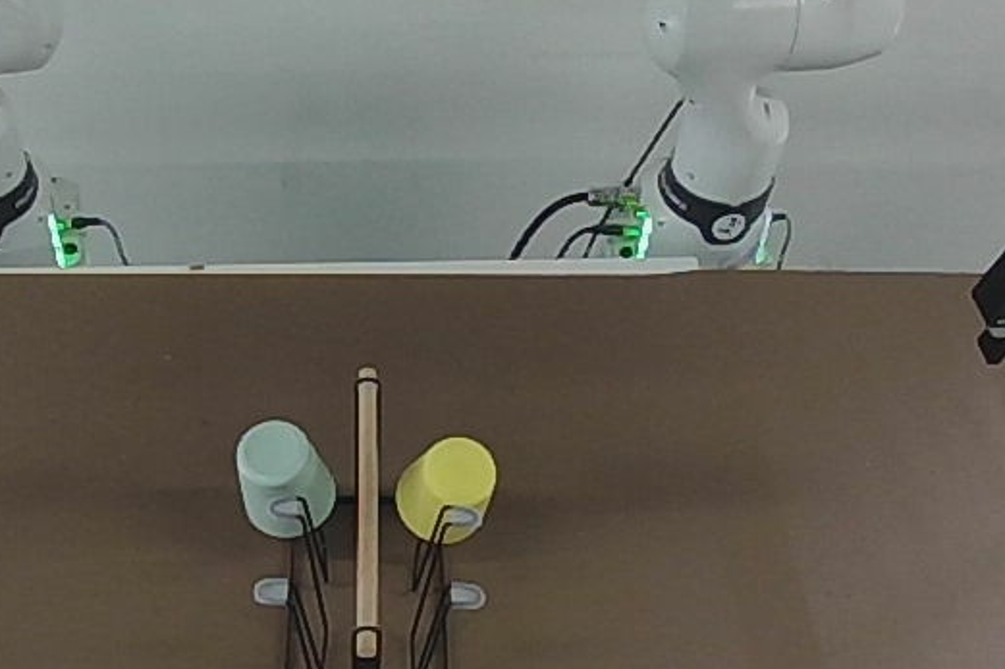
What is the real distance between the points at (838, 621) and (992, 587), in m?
0.151
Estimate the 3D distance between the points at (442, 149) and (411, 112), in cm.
8.2
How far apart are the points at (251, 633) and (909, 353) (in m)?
0.723
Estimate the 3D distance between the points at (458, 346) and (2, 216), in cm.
51.7
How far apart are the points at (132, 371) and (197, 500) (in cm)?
17.4
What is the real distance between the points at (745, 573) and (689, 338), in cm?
28.2
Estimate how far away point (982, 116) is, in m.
1.873
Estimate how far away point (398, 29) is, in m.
1.705
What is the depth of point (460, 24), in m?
1.705
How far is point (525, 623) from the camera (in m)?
1.010
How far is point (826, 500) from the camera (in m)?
1.084
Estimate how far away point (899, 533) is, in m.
1.065
